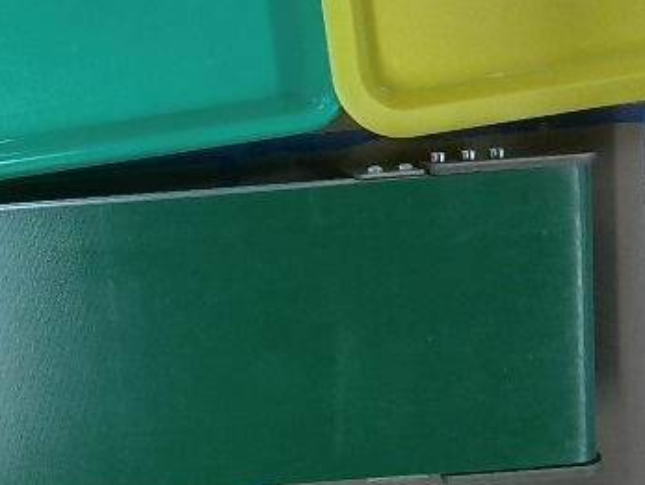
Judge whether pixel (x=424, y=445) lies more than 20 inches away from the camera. no
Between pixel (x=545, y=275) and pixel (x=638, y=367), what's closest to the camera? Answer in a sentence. Pretty sure it's pixel (x=545, y=275).
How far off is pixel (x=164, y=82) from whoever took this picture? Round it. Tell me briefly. Somewhere near 18 inches.
